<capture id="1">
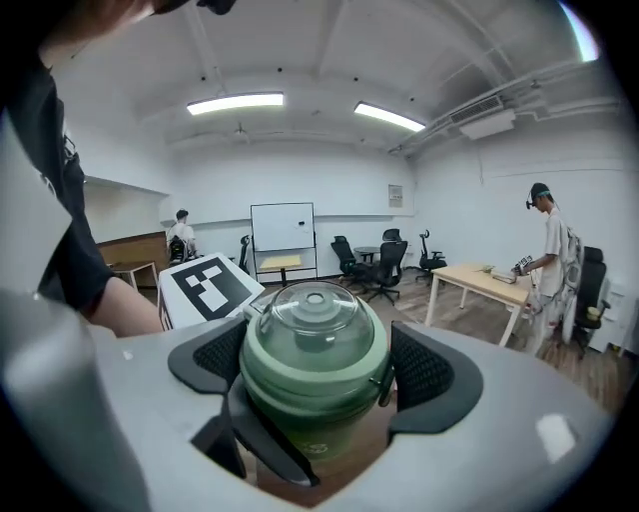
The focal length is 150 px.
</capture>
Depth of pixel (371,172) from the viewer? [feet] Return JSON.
{"result_ft": 10.8}
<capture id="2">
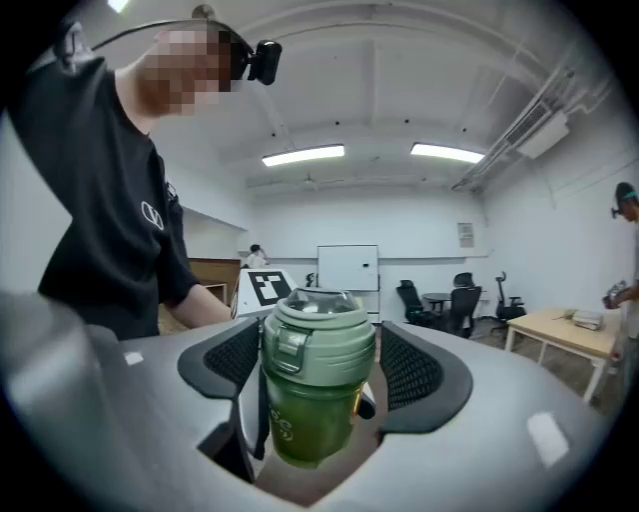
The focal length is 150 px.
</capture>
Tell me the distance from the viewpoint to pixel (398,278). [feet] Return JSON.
{"result_ft": 9.5}
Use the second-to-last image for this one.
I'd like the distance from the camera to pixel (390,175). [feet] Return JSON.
{"result_ft": 11.1}
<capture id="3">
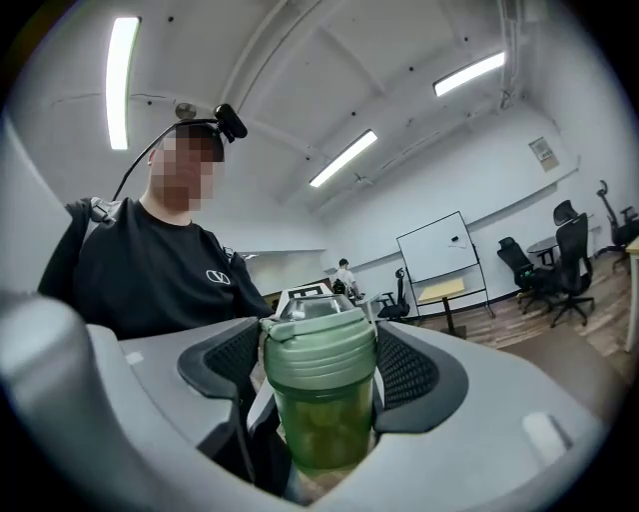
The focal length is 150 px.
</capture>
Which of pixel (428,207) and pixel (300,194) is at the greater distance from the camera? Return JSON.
{"result": "pixel (300,194)"}
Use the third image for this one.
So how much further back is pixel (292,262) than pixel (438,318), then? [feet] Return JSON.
{"result_ft": 10.1}
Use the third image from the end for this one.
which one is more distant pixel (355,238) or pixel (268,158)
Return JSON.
{"result": "pixel (355,238)"}
